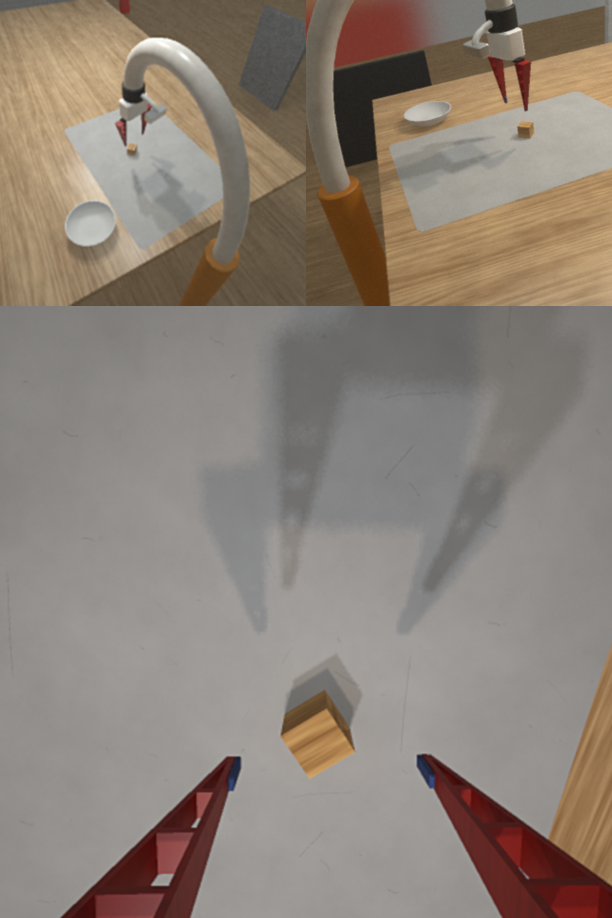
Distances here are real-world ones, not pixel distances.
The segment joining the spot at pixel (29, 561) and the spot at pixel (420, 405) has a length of 0.24m.
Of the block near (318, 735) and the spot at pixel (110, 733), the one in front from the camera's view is the block near (318, 735).
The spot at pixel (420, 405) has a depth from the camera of 0.21m.
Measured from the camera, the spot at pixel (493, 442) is 0.21m away.
